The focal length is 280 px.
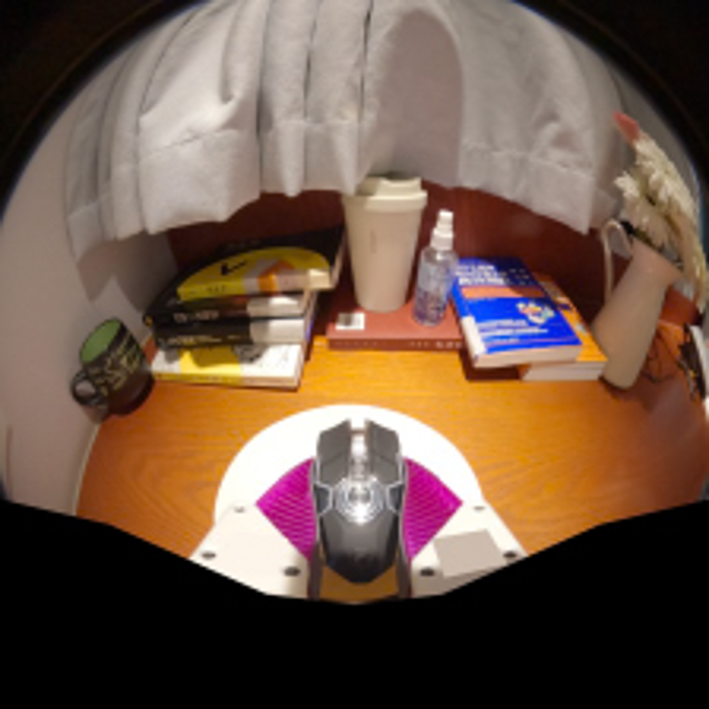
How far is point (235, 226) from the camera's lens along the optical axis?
38.4cm

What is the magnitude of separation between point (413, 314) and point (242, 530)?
29.9 centimetres

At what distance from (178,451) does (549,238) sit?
61.2 cm

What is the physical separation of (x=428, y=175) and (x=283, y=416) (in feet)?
1.039

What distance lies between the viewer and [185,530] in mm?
177

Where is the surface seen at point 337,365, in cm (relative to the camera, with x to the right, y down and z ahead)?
(-2.1, 1.4, 31.9)

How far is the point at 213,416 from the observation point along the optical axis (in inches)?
10.66

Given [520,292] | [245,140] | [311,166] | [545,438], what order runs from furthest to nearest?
[520,292] → [545,438] → [311,166] → [245,140]

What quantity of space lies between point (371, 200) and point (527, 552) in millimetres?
355

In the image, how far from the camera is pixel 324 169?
0.612ft

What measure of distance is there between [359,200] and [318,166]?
0.067 metres

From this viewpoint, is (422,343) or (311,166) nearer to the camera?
(311,166)

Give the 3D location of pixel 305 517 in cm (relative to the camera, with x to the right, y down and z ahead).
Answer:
(-1.9, 6.3, 9.2)

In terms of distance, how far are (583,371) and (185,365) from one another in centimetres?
51.5

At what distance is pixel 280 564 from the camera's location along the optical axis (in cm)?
6.3

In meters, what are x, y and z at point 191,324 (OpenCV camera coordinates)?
(-0.204, -0.036, 0.301)

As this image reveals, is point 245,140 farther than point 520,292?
No

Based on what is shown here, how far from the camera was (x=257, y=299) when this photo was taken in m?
0.291

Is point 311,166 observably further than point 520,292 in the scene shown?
No

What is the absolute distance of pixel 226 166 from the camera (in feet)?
0.454

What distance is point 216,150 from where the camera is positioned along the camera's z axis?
0.417 feet

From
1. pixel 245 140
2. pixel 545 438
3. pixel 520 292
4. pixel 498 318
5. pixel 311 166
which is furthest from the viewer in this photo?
pixel 520 292

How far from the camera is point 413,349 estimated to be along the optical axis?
0.330 metres
